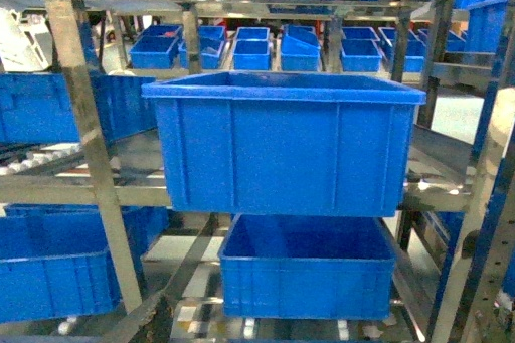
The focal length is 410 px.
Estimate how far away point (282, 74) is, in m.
0.918
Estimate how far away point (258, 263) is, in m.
0.953
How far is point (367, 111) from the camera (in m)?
0.504
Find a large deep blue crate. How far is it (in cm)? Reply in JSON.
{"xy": [312, 144], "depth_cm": 52.2}
